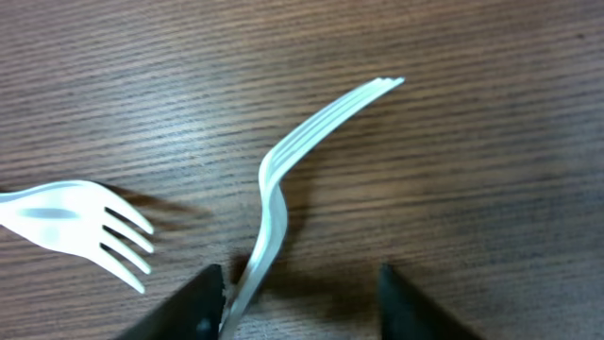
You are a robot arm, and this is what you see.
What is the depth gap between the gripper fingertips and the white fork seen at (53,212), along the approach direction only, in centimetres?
1.8 cm
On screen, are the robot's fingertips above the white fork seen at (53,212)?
no
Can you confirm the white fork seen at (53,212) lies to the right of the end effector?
no
